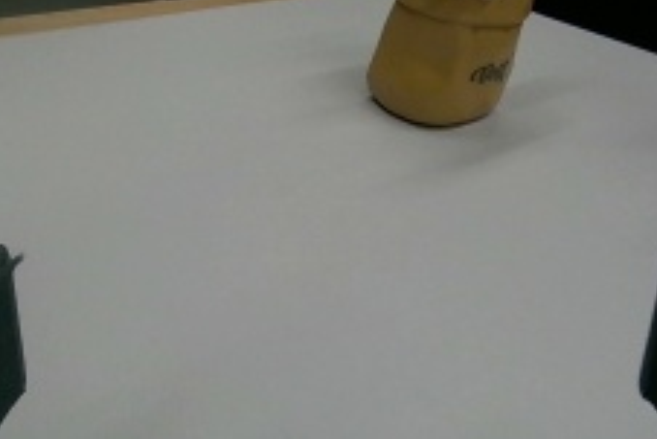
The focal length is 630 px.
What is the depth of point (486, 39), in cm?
33.6
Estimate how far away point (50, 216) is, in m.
0.26
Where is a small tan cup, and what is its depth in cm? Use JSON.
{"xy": [446, 53], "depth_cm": 33.8}
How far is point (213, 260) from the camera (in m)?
0.25
